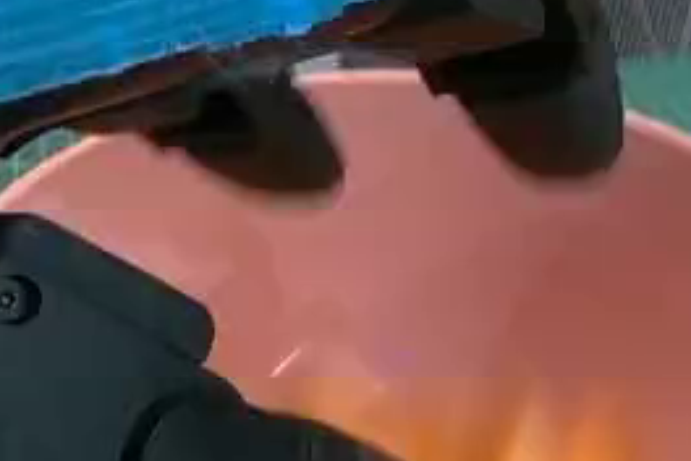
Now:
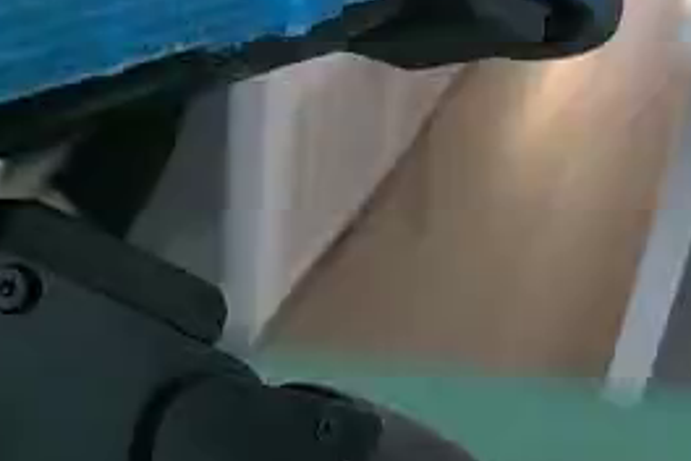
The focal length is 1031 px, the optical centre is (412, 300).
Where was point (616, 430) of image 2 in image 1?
hidden
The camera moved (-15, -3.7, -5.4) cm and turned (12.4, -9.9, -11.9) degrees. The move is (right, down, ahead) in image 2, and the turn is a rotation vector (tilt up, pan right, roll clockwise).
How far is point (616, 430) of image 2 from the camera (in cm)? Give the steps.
Match in image 1: hidden, so can't triangulate
Depth ≈ 44.1 cm
